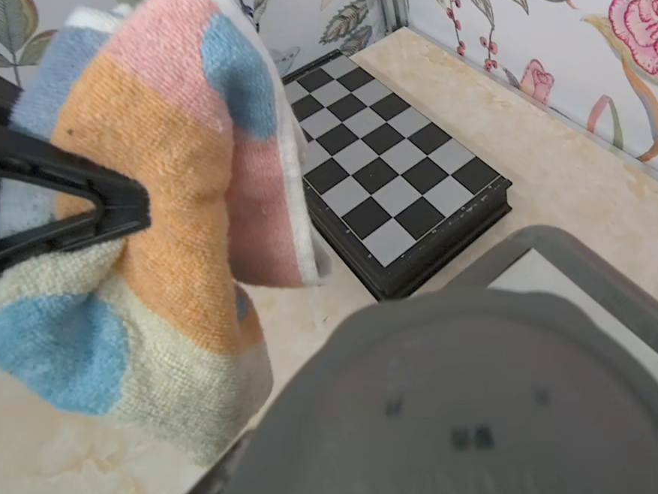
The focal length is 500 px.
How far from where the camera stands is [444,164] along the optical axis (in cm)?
49.2

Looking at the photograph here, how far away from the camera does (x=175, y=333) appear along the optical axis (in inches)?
7.73

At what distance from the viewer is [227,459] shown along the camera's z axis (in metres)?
0.09

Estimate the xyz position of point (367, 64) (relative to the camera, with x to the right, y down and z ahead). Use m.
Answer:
(0.054, -0.236, 0.688)

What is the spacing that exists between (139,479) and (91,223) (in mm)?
312

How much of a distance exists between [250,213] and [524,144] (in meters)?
0.42

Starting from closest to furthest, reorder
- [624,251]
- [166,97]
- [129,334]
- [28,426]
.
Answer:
1. [166,97]
2. [129,334]
3. [624,251]
4. [28,426]

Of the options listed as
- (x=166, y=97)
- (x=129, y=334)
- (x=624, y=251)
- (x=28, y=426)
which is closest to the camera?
(x=166, y=97)

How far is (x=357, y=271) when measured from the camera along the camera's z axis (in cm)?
48.1

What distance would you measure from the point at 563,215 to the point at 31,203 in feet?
1.39

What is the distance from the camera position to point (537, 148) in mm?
525

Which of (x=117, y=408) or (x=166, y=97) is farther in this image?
(x=117, y=408)

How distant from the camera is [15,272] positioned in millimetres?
186

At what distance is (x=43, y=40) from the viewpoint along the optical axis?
0.59 metres

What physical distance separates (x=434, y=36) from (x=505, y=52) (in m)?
0.15

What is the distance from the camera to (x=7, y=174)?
0.575 feet

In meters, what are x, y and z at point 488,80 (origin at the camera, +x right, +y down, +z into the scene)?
(0.205, -0.202, 0.612)

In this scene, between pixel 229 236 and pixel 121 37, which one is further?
pixel 229 236

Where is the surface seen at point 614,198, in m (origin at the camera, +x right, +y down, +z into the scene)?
(0.290, -0.043, 0.459)

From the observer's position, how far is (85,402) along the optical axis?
0.20 m

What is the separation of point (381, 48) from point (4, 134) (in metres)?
0.60

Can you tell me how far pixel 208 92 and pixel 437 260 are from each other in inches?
12.28
